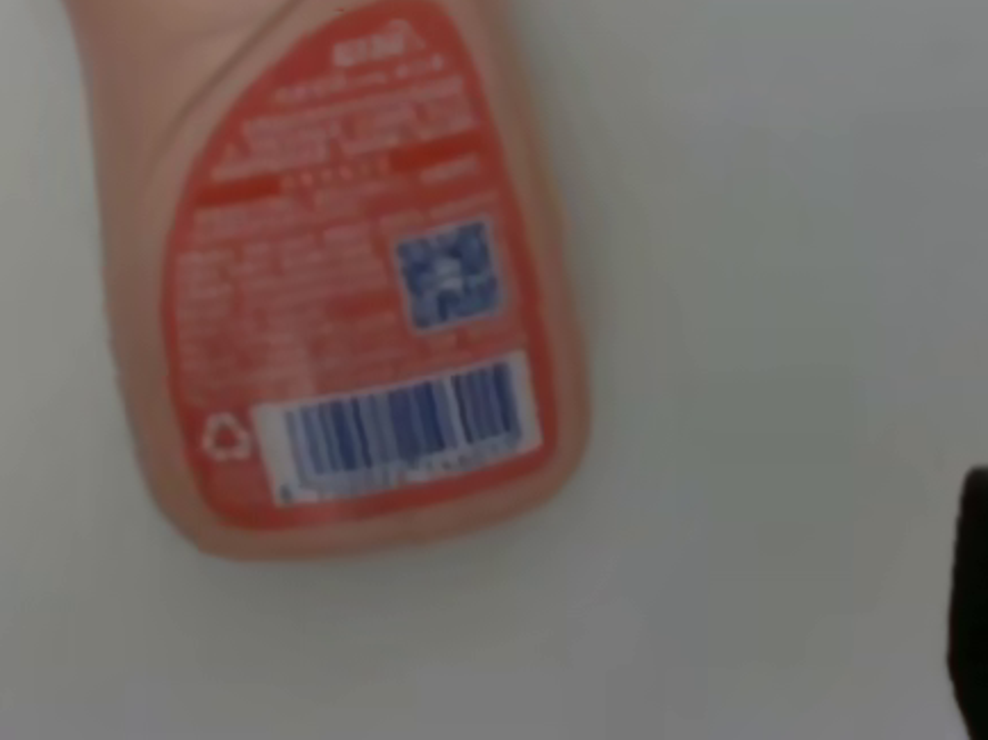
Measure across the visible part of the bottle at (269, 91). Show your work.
True size ≈ 4.8 cm
Edge pixels: (92, 130), (508, 39)
Apparent size = √((508 - 92)² + (130 - 39)²) = 426 px
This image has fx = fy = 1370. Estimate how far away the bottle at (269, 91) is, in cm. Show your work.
Distance = focal length × true size / apparent size = 1370 × 4.8 / 426 = 15.4 cm
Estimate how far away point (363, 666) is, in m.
0.198
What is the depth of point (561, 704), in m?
0.201
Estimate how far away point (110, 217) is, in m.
0.156
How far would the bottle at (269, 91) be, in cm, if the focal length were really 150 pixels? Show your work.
Distance = focal length × true size / apparent size = 150 × 4.8 / 426 = 1.7 cm
